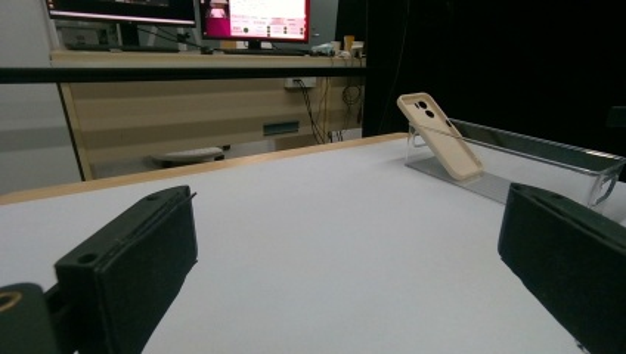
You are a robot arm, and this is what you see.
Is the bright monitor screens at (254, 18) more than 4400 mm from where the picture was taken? no
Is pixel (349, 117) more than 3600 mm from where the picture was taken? no
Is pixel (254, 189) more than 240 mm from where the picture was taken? yes
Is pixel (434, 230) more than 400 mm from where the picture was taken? no
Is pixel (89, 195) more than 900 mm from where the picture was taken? no
